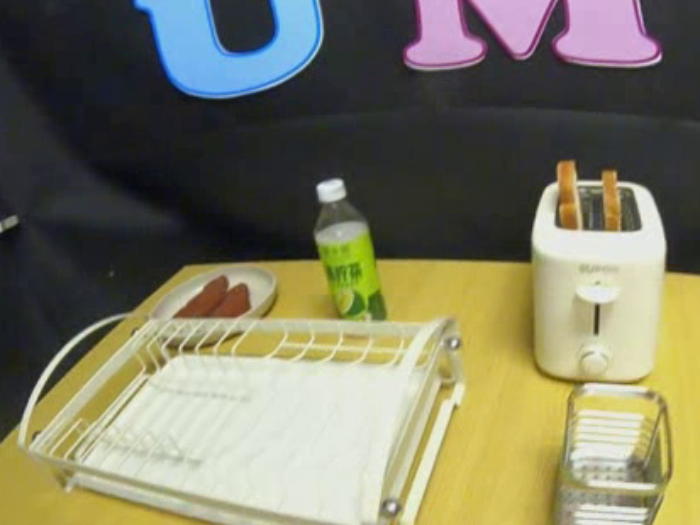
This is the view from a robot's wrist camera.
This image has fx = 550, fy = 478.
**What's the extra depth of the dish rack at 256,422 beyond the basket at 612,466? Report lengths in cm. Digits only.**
16

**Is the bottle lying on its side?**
No, the bottle is standing upright.

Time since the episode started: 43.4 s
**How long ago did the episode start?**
The episode started 43.4 seconds ago.

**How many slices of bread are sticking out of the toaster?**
Two slices.

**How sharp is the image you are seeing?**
Slightly soft and blurry.

